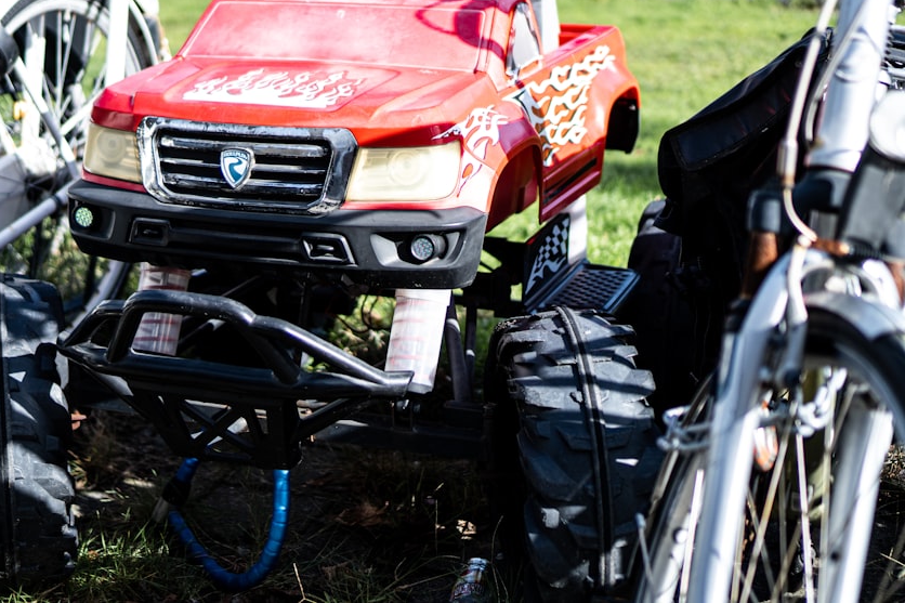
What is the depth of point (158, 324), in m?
3.598
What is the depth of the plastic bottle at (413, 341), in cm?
340.2
